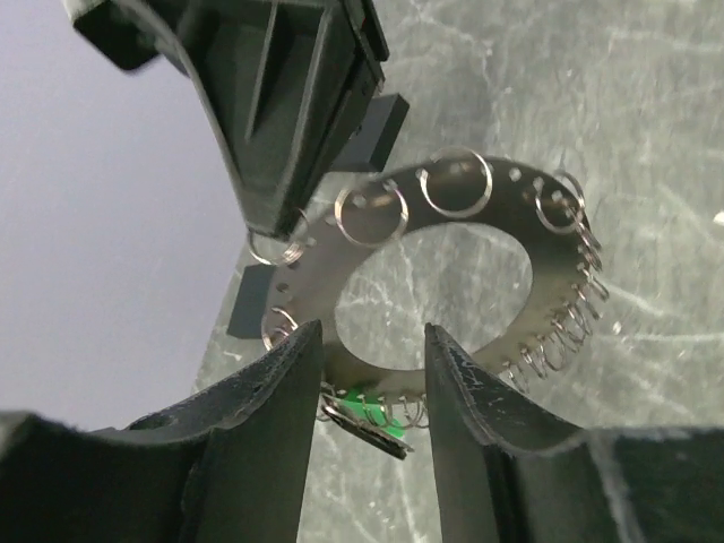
The distance from the camera to the surface at column 591, row 359 is 14.1 inches.
In camera coordinates, the surface at column 501, row 278 has a depth of 17.2 inches.
The distance from the camera to the surface at column 463, row 53 is 23.3 inches.
In the real scene, the surface at column 671, row 23 and the surface at column 463, row 53 are separated by 9.4 inches, point to point.
